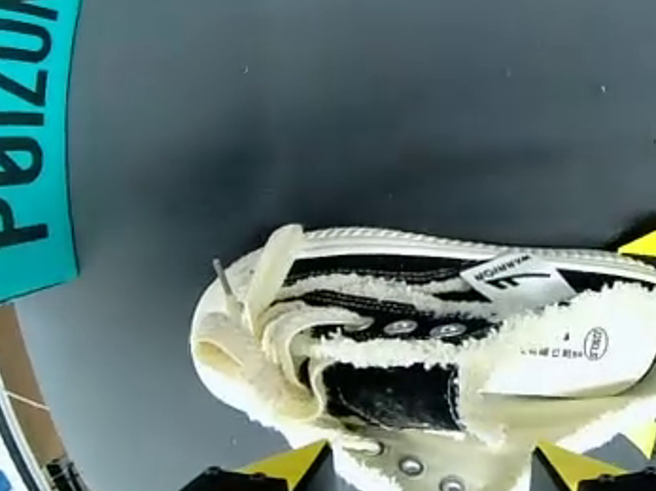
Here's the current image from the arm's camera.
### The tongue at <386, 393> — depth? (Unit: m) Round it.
It's 0.12 m away.

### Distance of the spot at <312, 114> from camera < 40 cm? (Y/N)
Y

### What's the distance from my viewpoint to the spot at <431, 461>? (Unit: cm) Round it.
The depth is 13 cm.

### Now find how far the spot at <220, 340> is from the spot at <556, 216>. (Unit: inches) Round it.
About 6 in.

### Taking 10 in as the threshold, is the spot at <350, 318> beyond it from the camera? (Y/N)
N

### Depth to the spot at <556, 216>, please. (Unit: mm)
It's about 169 mm away.

